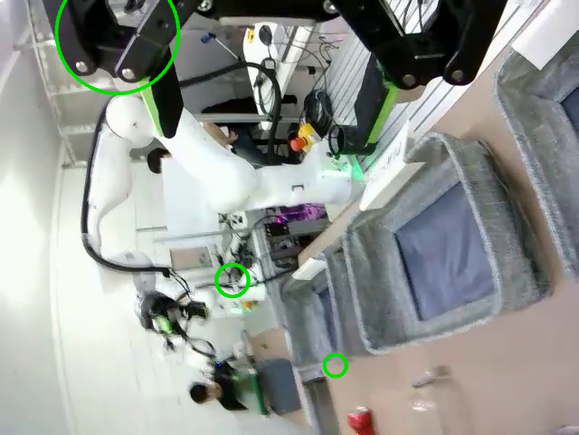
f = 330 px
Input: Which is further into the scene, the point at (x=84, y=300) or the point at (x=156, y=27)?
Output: The point at (x=84, y=300)
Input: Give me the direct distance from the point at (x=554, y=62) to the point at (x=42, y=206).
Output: 3.91 meters
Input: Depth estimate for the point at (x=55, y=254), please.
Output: 2.94 meters
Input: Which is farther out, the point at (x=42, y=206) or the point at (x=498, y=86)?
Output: The point at (x=42, y=206)
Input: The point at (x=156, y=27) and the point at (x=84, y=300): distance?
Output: 3.60 meters
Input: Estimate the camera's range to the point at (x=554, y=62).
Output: 0.23 meters
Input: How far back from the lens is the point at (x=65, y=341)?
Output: 2.59 meters
